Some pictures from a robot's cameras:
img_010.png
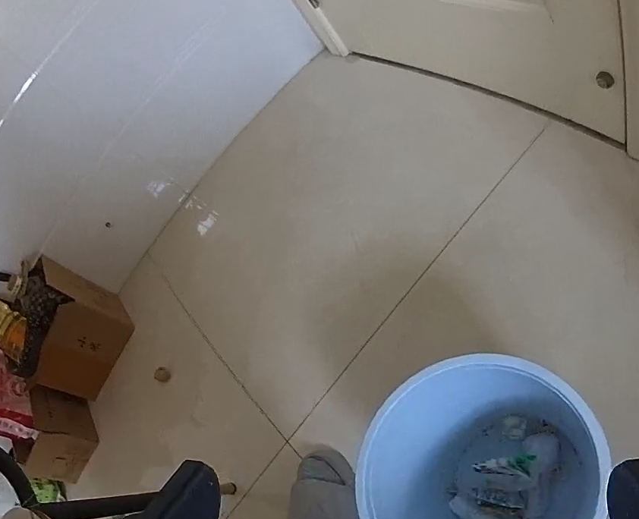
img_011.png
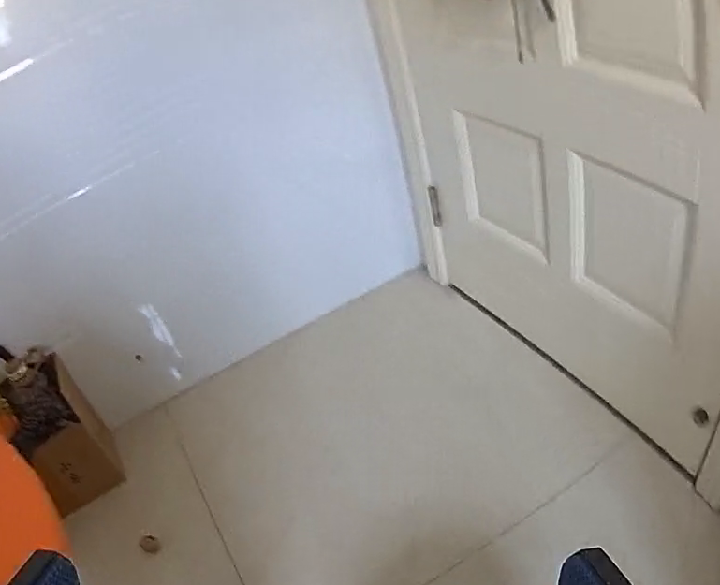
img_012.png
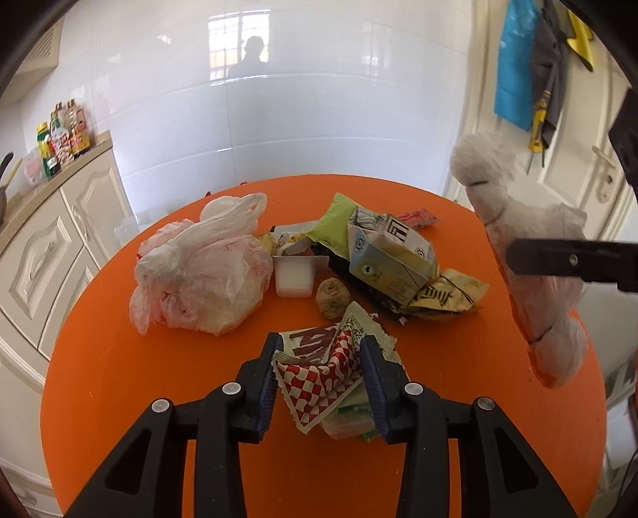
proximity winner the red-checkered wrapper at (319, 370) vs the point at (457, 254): The red-checkered wrapper at (319, 370)
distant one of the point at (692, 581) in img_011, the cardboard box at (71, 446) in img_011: The cardboard box at (71, 446) in img_011
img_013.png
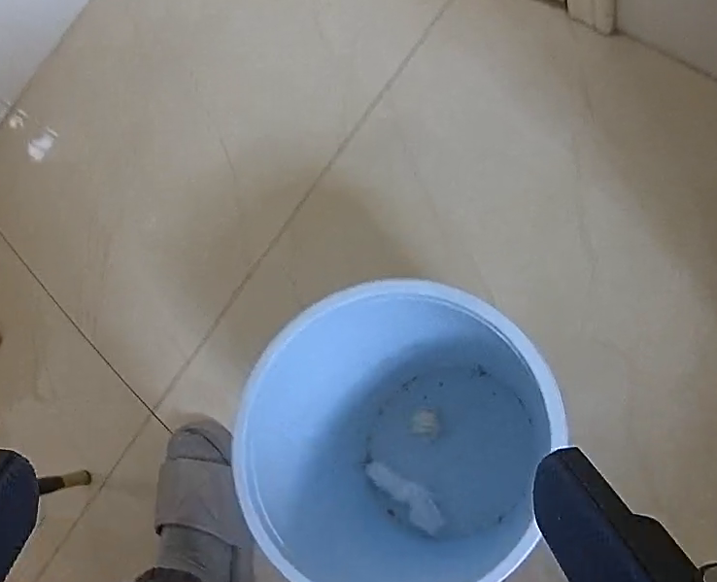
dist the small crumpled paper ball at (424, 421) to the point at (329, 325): 0.217m
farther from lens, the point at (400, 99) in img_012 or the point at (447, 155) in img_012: The point at (447, 155) in img_012
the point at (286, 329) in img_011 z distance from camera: 1.556m
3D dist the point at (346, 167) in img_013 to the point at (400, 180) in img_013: 0.083m
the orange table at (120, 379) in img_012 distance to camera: 0.130m
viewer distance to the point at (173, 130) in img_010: 1.256m
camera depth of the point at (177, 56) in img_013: 1.004m
